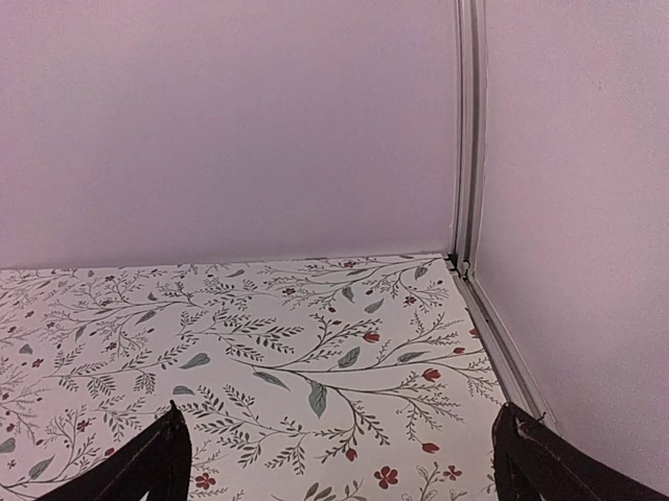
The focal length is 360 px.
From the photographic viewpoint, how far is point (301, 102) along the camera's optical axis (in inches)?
16.63

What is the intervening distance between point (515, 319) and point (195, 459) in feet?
1.116

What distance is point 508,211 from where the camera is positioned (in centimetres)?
37.1

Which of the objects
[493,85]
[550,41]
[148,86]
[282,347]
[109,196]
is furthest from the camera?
[109,196]

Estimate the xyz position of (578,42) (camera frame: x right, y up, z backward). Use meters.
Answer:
(0.184, 0.156, -0.195)

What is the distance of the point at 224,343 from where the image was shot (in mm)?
340

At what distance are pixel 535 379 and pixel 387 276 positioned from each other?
21.4cm

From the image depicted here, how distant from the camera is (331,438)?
0.238 m

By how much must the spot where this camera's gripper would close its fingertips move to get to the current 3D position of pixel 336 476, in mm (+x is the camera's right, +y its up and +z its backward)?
(-1, -103, -115)

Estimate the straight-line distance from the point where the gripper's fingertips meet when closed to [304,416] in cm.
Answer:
18.4

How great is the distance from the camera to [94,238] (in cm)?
50.2

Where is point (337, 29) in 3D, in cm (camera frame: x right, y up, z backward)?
(0.1, 26.8, -38.1)

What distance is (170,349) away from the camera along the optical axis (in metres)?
0.333

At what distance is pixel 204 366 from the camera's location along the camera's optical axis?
310 mm

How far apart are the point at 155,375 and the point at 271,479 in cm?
16.2

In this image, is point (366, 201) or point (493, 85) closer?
point (493, 85)

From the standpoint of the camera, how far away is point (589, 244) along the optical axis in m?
0.225

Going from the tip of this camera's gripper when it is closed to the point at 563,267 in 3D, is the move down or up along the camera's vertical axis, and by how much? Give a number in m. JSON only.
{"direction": "up", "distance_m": 0.036}

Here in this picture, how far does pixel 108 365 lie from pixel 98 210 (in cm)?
29.0

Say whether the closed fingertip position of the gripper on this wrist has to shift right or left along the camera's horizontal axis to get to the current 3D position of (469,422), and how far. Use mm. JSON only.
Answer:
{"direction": "right", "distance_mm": 101}

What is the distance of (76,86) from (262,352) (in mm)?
468

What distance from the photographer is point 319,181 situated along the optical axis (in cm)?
46.8

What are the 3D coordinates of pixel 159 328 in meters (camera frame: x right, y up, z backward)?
(-0.200, -0.091, -0.364)

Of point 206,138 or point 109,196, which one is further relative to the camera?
point 109,196

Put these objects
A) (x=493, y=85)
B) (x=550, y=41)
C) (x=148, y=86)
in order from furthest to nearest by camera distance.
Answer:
(x=148, y=86) > (x=493, y=85) > (x=550, y=41)

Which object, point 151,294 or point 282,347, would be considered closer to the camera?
point 282,347

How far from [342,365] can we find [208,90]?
1.209ft
